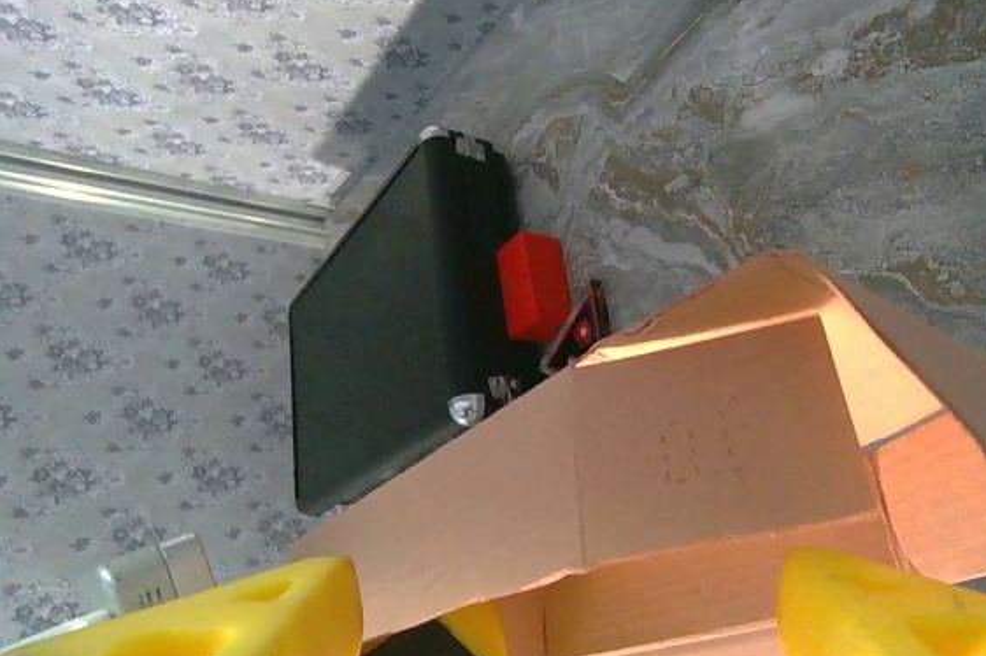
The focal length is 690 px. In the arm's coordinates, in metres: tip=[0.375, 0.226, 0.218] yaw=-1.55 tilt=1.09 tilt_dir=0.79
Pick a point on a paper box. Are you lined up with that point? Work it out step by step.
Paper box: at (623, 511)
Spot straight below the gripper: (952, 542)
Gap right in the image: about -0.007 m
Gap up in the image: about 0.010 m
Image right, in the arm's axes = (cos(yaw), sin(yaw)) = (cos(-1.55), sin(-1.55)) = (0.021, -1.000)
Image up, in the arm's axes = (-sin(yaw), cos(yaw)) = (1.000, 0.021)
Move = gap right * image right + gap up * image up = -0.007 * (0.021, -1.000) + 0.010 * (1.000, 0.021) = (0.010, 0.007) m
Goal = tip + move = (0.375, 0.226) + (0.010, 0.007) = (0.385, 0.233) m
Length of the move = sqrt(0.010^2 + 0.007^2) = 0.012 m
Lined up (within 0.02 m)? 0.012 < 0.02, so yes
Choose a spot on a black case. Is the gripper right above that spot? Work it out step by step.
Black case: at (397, 321)
Spot straight below the gripper: (952, 542)
Gap right in the image: about -0.338 m
Gap up in the image: about 0.130 m
Image right, in the arm's axes = (cos(yaw), sin(yaw)) = (cos(-1.55), sin(-1.55)) = (0.021, -1.000)
Image up, in the arm's axes = (-sin(yaw), cos(yaw)) = (1.000, 0.021)
Move = gap right * image right + gap up * image up = -0.338 * (0.021, -1.000) + 0.130 * (1.000, 0.021) = (0.123, 0.341) m
Goal = tip + move = (0.375, 0.226) + (0.123, 0.341) = (0.498, 0.567) m
Length of the move = sqrt(0.123^2 + 0.341^2) = 0.363 m
Lined up (within 0.02 m)? 0.363 >= 0.02, so no
